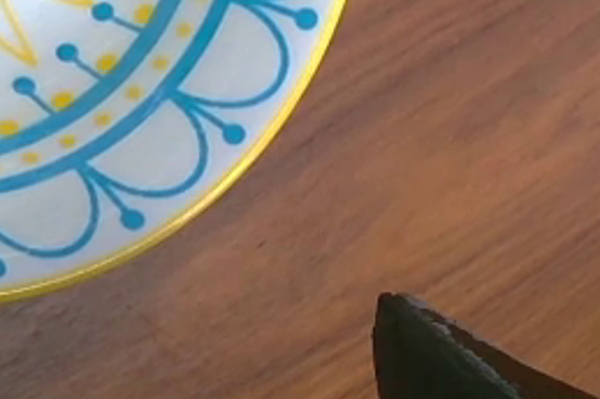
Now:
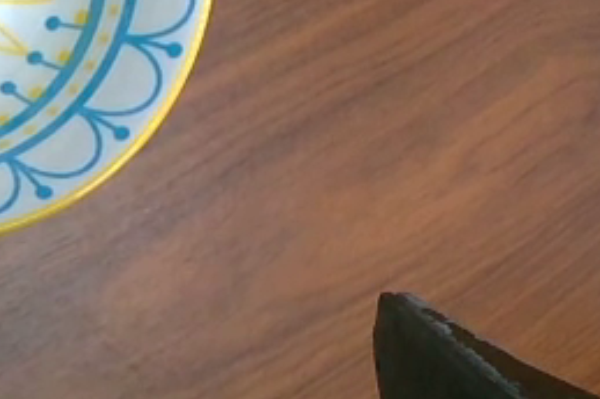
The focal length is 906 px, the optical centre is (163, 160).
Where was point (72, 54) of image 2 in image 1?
[157, 11]
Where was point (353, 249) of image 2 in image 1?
[441, 222]
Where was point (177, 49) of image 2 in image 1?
[310, 18]
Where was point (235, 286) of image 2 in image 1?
[311, 271]
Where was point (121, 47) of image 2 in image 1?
[228, 8]
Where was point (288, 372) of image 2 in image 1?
[361, 363]
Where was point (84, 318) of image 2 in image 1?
[140, 320]
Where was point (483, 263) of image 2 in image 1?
[572, 230]
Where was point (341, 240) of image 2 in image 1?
[430, 212]
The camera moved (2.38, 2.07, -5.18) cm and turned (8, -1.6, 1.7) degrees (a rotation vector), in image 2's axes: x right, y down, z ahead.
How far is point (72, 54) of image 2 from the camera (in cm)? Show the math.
Match in image 1: (157, 11)
Lens distortion: small
With the camera's turn undone = (157, 11) rotated by (-8, 1.6, -1.7) degrees = (180, 139)
Shift in x = 180 − 72 = 108 px
Pixels from centre = 180 − 163 = 17 px
Depth = (focal length × move right − pixels from centre × move ahead) ÷ shift = (906 × 2.38 − 17 × (-5.18)) ÷ 108 = (2156.28 − (-88.06)) ÷ 108 = 2244.34 ÷ 108 = 20.8 cm
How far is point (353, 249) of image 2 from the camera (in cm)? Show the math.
Match in image 1: (441, 222)
Lens distortion: small
With the camera's turn undone = (441, 222) rotated by (-8, 1.6, -1.7) degrees = (478, 343)
Shift in x = 478 − 353 = 125 px
Pixels from centre = 478 − 163 = 315 px
Depth = (focal length × move right − pixels from centre × move ahead) ÷ shift = (906 × 2.38 − 315 × (-5.18)) ÷ 125 = (2156.28 − (-1631.7)) ÷ 125 = 3787.98 ÷ 125 = 30.3 cm
